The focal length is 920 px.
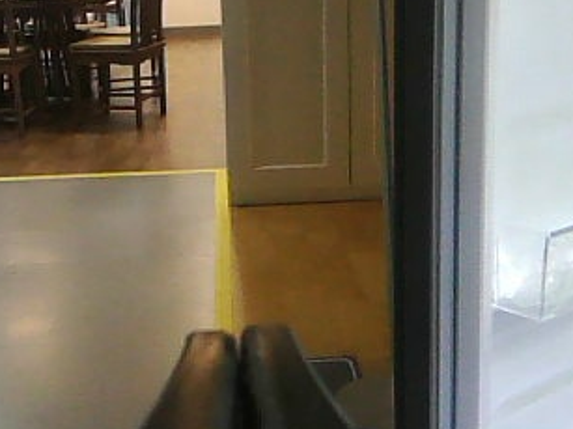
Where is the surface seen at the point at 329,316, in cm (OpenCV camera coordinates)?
(12.2, 29.1, 268.5)

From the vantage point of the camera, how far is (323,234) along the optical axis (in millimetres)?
3399

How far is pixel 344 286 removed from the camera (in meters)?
2.904

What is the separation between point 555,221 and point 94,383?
156.7cm

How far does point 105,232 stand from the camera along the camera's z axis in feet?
11.359

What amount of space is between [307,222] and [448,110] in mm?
2674

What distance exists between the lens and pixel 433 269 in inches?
35.50

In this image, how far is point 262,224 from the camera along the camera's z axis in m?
3.534

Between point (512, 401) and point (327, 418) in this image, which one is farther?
point (512, 401)

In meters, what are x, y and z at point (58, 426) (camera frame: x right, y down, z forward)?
(-0.516, 0.479, 2.105)

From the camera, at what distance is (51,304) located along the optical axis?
110.02 inches

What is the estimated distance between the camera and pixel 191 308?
8.979ft

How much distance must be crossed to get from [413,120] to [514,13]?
139mm

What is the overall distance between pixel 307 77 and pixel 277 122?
0.721ft

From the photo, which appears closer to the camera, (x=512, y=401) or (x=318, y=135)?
(x=512, y=401)

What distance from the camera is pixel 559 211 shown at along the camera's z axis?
39.41 inches

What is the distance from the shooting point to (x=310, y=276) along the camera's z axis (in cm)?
298.5

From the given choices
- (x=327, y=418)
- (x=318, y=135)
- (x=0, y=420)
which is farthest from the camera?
(x=318, y=135)

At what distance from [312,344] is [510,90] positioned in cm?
168.2

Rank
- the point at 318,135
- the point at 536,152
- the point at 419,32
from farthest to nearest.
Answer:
1. the point at 318,135
2. the point at 536,152
3. the point at 419,32

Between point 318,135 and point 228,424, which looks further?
point 318,135

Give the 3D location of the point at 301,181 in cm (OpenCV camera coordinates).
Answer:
(6.0, -13.5, 380.0)

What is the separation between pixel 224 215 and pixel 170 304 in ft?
2.811
